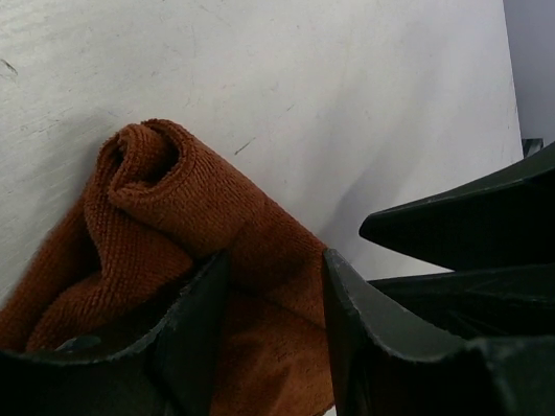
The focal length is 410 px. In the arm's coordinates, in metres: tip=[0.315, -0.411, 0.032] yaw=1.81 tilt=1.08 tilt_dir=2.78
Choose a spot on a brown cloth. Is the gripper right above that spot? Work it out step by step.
Brown cloth: pixel (163, 204)
Going straight down, the gripper lands at: (274, 254)
Error right in the picture ≈ -0.048 m
Error up in the picture ≈ 0.021 m
Picture right, in the arm's axes = (cos(yaw), sin(yaw)) = (cos(1.81), sin(1.81)) = (-0.237, 0.972)
Picture up, in the arm's axes = (-sin(yaw), cos(yaw)) = (-0.972, -0.237)
Move = error right * picture right + error up * picture up = -0.048 * (-0.237, 0.972) + 0.021 * (-0.972, -0.237) = (-0.009, -0.052) m
Goal = tip + move = (0.315, -0.411) + (-0.009, -0.052) = (0.306, -0.463) m
Length of the move = sqrt((-0.009)^2 + (-0.052)^2) = 0.053 m
Lined up (within 0.02 m)? 0.053 >= 0.02, so no
